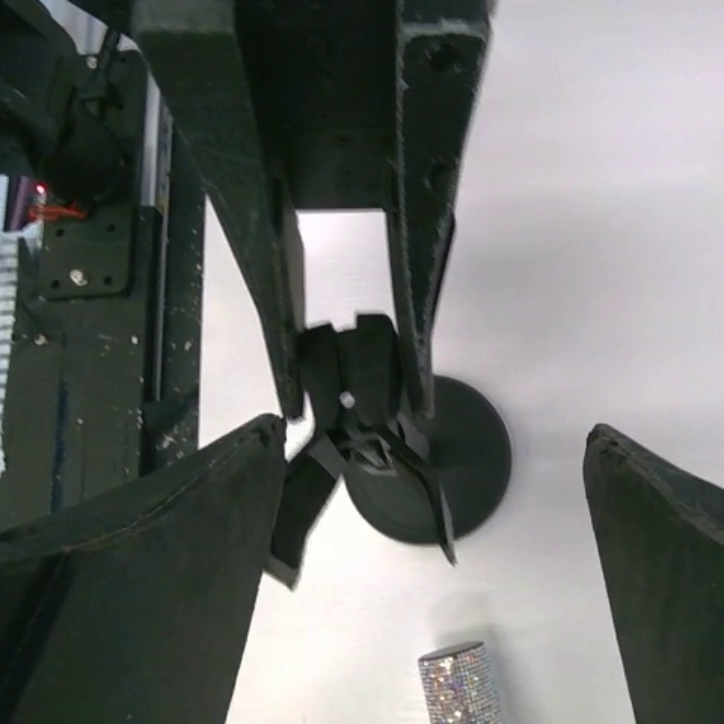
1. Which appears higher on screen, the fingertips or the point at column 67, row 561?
the fingertips
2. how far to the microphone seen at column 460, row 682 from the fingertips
approx. 8.5 in
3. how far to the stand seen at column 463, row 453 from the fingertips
approx. 9.0 in
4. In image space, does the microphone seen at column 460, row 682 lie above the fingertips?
no
